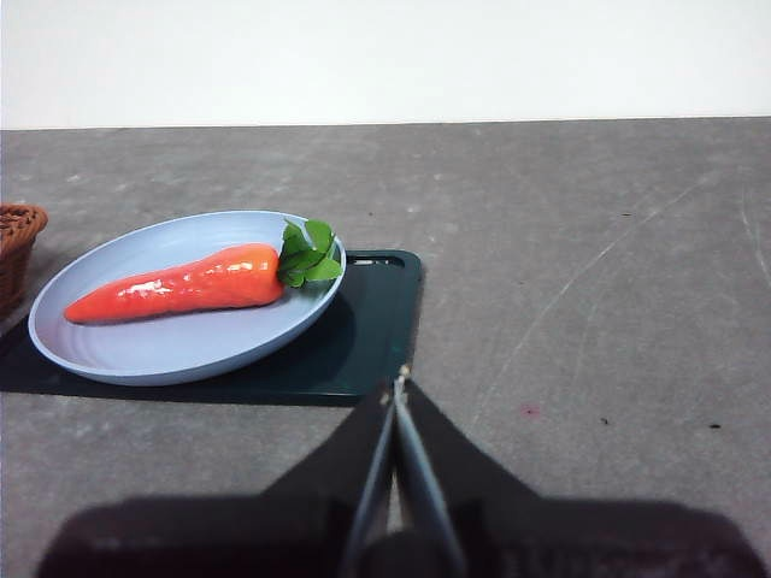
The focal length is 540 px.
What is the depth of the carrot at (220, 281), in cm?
34.6
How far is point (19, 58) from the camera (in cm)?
75.7
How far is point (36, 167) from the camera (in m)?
0.663
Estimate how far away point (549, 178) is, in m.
0.554
